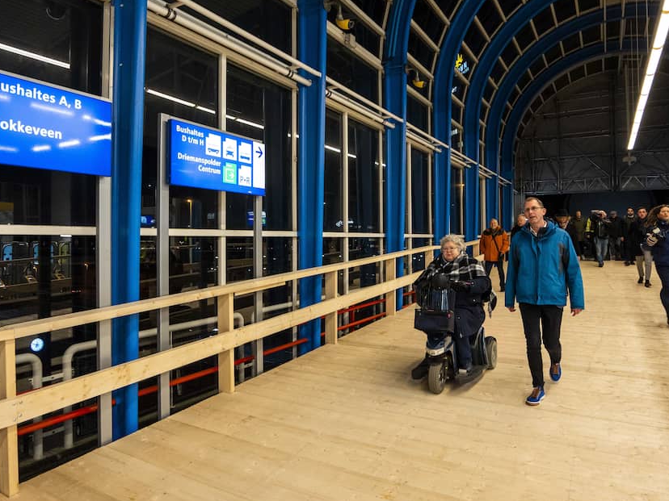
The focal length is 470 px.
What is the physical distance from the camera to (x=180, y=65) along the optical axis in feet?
16.5

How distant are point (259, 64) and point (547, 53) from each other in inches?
689

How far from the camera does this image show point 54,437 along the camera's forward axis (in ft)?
19.6

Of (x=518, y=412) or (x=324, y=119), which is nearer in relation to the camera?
(x=518, y=412)

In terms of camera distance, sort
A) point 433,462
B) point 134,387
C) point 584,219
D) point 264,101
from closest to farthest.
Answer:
point 433,462 < point 134,387 < point 264,101 < point 584,219

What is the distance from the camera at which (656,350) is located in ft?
17.7

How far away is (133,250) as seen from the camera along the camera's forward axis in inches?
147

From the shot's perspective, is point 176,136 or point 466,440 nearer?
point 466,440

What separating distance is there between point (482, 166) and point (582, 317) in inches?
441

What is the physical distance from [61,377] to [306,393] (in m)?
2.21

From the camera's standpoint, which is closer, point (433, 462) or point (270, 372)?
point (433, 462)

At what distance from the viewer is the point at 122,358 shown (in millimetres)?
3723

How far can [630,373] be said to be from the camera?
15.2ft

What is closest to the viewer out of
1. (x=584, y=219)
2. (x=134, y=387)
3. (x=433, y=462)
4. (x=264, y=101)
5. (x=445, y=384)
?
(x=433, y=462)

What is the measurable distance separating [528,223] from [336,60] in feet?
16.4

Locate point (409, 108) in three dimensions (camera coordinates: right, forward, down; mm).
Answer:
(1680, 10941, -3246)

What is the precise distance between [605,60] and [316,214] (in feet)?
71.1

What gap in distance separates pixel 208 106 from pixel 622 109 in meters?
23.5

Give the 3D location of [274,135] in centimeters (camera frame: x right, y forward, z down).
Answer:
(-83, 639, -155)

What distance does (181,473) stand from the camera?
2763 millimetres

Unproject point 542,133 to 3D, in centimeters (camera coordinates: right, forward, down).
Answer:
(1053, 2472, -596)

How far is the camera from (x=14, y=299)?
5.02 metres

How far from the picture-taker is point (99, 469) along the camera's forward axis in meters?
2.79
